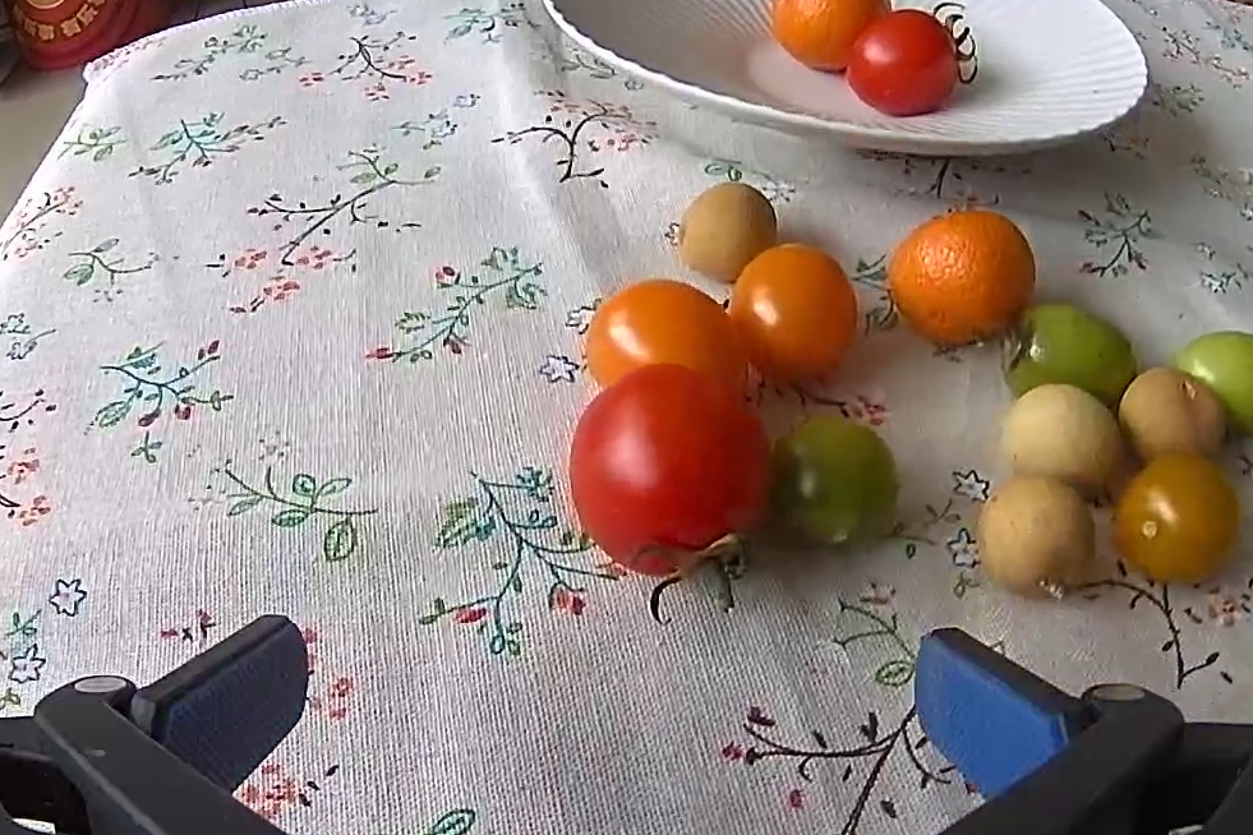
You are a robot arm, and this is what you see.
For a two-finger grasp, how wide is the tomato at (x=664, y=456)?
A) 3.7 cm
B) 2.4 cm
A

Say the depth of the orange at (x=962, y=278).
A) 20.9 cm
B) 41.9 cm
A

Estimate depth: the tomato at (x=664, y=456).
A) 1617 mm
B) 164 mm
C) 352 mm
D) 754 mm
B

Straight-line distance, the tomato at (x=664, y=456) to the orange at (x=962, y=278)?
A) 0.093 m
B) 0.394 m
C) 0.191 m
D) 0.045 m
A

